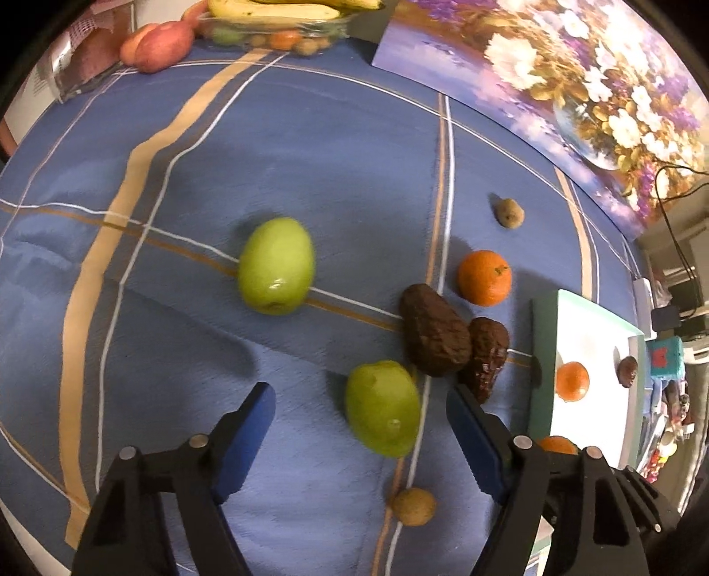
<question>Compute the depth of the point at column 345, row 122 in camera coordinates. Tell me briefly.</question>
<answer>Its depth is about 0.183 m.</answer>
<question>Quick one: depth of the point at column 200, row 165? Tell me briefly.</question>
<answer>Its depth is about 0.145 m.</answer>
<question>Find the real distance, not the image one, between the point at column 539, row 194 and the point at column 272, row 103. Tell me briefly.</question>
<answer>My estimate is 0.286 m.</answer>
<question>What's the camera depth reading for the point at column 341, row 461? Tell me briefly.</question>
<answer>Looks like 0.135 m.</answer>
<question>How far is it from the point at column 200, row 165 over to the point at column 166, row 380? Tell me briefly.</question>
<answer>approx 0.141 m</answer>
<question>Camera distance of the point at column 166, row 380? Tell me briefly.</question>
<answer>Somewhere near 0.118 m.</answer>
